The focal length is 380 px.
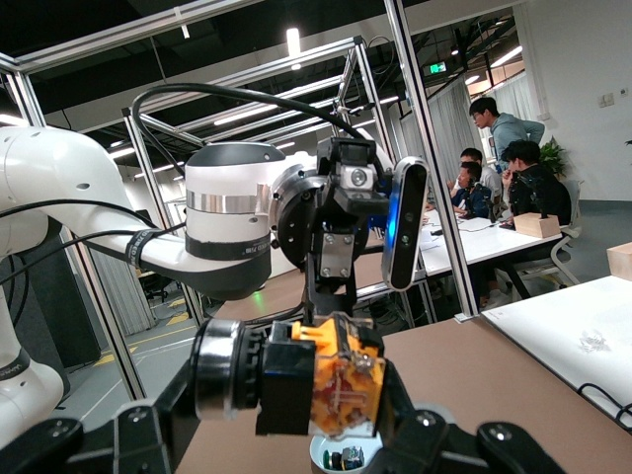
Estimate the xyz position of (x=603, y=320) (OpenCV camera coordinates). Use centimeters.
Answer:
(76.9, 22.0, 102.0)

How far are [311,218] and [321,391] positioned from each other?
0.218 m

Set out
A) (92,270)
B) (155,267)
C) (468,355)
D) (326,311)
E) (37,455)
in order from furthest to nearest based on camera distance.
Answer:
(92,270) > (468,355) > (155,267) > (326,311) > (37,455)

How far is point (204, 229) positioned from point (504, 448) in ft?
1.062

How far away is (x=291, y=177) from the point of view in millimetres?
348

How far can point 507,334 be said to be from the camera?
1089mm

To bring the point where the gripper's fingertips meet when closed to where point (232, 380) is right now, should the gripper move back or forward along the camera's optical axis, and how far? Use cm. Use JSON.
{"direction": "back", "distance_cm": 3.7}

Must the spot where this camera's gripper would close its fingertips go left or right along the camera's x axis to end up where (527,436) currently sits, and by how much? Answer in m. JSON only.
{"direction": "right", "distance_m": 0.068}

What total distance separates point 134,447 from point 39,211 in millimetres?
490

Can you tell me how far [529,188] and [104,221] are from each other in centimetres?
216.2

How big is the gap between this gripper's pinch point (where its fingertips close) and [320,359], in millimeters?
40

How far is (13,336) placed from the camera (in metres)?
0.608

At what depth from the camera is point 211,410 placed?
12.8 centimetres

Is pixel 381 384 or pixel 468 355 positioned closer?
pixel 381 384

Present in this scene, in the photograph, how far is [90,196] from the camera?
0.430m

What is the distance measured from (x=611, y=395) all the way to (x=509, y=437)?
2.886ft

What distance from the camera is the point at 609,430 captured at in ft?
2.206

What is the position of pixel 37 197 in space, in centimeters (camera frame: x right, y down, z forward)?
(-31.5, -4.6, 42.3)

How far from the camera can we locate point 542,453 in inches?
3.80

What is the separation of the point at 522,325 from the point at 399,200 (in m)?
1.027

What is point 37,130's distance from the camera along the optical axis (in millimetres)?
446

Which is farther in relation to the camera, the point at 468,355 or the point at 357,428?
the point at 468,355

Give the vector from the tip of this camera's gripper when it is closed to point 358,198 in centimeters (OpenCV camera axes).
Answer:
(3.9, -8.7, 10.0)

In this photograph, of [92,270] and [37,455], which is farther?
[92,270]

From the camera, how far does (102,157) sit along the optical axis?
465 mm

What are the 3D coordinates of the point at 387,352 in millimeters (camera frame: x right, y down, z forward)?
(216, 353, 1189)

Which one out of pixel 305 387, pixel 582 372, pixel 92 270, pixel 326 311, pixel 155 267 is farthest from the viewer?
pixel 92 270
